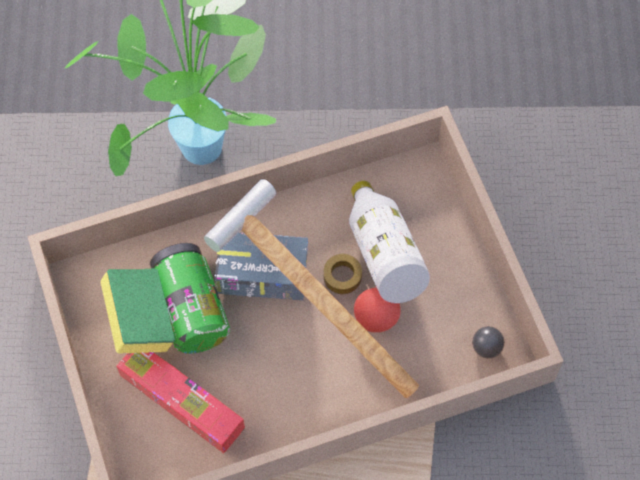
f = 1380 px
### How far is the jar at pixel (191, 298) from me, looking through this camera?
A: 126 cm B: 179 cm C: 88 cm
B

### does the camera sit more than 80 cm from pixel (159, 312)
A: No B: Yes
B

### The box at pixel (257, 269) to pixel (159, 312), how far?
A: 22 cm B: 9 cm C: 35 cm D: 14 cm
D

